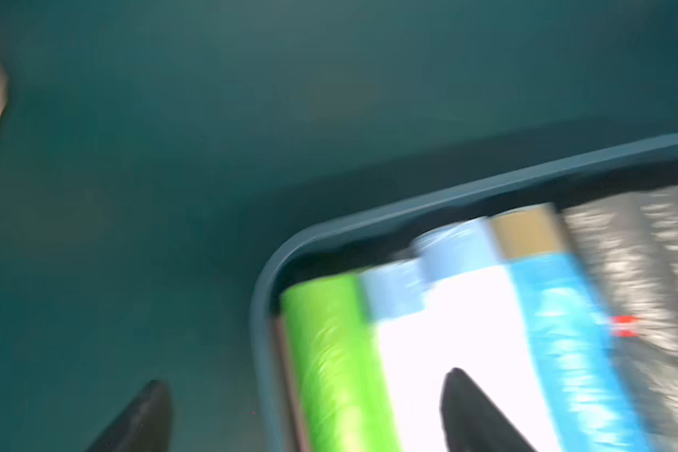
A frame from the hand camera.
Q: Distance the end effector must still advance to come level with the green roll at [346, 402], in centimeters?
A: Roughly 5.5 centimeters ahead of the tips.
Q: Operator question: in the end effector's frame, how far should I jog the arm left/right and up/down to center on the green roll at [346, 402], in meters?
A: Aligning the claw with the green roll at [346, 402] in the gripper's frame takes 0.023 meters to the right and 0.092 meters down.
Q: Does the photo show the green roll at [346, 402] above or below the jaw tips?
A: The green roll at [346, 402] appears below the jaw tips in the photo.
